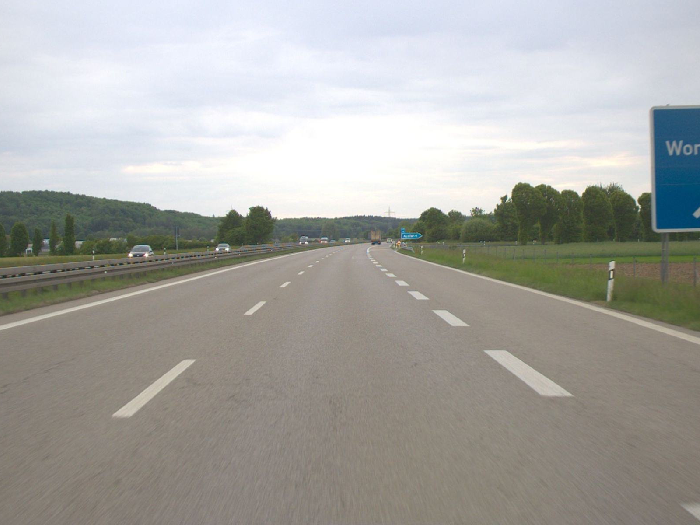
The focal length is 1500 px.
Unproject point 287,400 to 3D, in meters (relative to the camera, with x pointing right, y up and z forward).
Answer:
(-0.60, -1.31, 14.31)

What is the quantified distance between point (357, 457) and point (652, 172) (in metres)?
27.8

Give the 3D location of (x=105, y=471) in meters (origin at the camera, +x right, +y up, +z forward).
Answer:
(-1.61, -1.37, 9.88)

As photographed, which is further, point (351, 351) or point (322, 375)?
point (351, 351)

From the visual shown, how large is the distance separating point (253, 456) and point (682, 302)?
841 inches

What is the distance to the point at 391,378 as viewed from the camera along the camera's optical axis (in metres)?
16.6

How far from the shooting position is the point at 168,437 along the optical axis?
11604 millimetres

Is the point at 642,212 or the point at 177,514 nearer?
the point at 177,514

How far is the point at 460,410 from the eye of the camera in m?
13.5

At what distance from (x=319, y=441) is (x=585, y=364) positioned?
25.4ft

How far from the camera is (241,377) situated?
1663 centimetres

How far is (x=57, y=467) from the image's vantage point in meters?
9.97

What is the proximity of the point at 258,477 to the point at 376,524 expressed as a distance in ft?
5.49

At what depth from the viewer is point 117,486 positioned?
9.30 metres

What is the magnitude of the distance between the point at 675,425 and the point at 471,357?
722 centimetres

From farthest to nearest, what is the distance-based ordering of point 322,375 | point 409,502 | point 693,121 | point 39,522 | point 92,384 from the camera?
point 693,121
point 322,375
point 92,384
point 409,502
point 39,522

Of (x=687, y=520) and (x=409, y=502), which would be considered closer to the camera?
(x=687, y=520)

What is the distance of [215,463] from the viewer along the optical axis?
10.3 metres

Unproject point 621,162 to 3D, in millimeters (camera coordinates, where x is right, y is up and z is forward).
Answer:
(6790, 2486, 37523)

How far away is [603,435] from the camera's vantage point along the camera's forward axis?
11.8 m

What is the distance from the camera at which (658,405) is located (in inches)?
548

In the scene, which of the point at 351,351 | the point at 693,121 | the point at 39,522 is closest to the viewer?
the point at 39,522

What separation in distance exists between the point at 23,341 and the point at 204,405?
953cm
